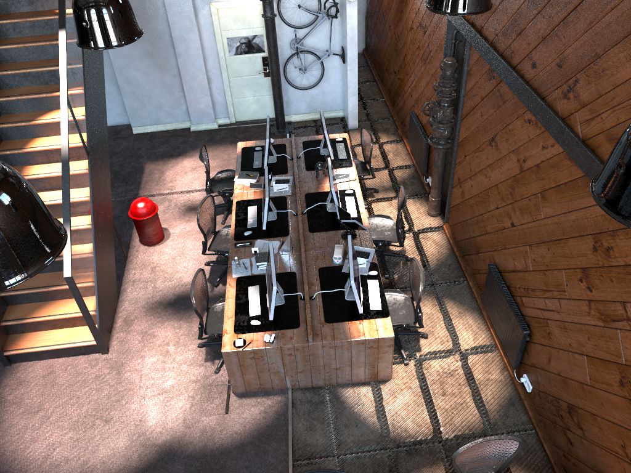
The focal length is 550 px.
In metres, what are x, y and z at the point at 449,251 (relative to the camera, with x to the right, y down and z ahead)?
(1.84, 0.21, 7.48)

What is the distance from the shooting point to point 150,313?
6895mm

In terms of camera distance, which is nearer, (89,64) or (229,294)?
(229,294)

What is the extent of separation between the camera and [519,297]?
18.3ft

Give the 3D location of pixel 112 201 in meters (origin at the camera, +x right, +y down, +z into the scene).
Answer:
(-3.28, -0.57, 8.82)

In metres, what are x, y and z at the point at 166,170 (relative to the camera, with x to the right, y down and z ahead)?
(-2.57, -1.13, 9.43)

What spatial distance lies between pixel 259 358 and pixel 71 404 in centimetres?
219

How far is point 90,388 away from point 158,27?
6.21 meters

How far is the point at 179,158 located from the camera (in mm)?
9718

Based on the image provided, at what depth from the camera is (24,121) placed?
6701 mm

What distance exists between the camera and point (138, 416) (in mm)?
5782

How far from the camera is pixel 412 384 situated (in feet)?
19.4

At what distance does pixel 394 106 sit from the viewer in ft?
34.4

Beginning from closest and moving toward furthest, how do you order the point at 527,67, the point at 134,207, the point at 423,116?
the point at 527,67 → the point at 134,207 → the point at 423,116

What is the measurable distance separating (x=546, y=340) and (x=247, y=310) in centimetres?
299

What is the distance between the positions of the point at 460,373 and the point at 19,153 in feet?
19.1

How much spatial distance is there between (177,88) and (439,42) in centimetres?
506

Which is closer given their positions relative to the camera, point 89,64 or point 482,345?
point 482,345

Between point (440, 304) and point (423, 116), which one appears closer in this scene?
point (440, 304)

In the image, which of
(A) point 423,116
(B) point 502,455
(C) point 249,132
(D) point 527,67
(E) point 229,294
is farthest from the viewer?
(C) point 249,132

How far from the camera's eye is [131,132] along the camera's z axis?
1056cm

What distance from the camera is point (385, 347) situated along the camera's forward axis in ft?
18.3

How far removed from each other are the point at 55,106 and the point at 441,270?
5.38 meters
